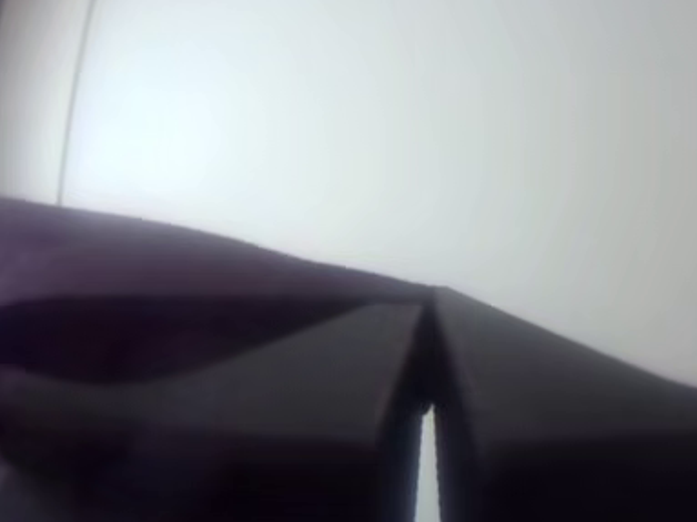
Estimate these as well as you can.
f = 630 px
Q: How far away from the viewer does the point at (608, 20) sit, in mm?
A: I'd estimate 691mm.
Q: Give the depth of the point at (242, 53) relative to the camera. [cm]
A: Roughly 100.1cm from the viewpoint.
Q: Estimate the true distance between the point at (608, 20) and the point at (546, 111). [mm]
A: About 143mm, straight-line.
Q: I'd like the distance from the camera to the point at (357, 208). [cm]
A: Somewhere near 90.2cm.
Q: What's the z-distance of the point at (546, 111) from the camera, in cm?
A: 74.6cm, roughly.
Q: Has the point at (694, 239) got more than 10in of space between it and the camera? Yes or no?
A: yes
